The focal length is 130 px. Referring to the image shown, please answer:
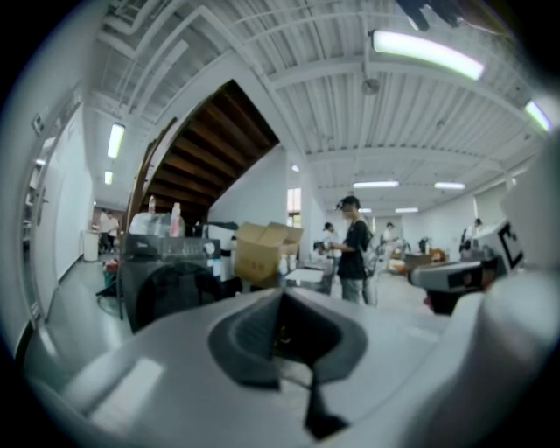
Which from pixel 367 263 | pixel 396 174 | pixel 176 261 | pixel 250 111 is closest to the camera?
pixel 176 261

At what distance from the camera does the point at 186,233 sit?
6.430ft

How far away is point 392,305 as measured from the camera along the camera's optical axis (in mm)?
1593

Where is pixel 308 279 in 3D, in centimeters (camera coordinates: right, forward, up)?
(22.1, 100.2, -44.7)

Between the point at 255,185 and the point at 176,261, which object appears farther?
the point at 255,185

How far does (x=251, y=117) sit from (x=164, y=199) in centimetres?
188.5

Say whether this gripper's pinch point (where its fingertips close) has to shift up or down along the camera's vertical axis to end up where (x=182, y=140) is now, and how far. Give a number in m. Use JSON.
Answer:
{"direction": "up", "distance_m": 1.086}

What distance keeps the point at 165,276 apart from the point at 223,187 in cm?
205.1

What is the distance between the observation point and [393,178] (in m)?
2.80

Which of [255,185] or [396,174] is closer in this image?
[255,185]

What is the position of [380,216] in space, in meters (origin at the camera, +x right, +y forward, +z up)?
(4.244, 4.851, 0.330)

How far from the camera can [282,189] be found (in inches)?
79.97

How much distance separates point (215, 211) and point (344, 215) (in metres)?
2.33

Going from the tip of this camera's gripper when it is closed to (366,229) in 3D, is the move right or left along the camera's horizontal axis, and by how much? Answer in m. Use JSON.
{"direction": "right", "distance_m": 0.787}

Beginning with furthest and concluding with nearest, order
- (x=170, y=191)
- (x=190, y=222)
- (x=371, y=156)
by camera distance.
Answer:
(x=190, y=222) → (x=371, y=156) → (x=170, y=191)

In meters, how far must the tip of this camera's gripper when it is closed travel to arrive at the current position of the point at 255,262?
1.23

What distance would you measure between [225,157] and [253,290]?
194.7cm

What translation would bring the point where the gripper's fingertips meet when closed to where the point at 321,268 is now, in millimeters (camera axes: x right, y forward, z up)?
(459, 1325, -453)

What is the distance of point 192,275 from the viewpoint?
0.65 metres

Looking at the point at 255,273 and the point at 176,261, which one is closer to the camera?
the point at 176,261

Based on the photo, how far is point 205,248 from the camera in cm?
73.3

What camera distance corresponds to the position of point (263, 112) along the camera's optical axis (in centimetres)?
129.7

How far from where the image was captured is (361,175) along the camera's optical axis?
10.490ft

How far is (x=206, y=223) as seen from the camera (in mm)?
1788

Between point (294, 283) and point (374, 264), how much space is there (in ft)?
2.60

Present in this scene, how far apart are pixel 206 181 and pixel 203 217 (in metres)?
0.91

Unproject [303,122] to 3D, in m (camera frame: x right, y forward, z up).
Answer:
(0.338, 1.693, 1.559)
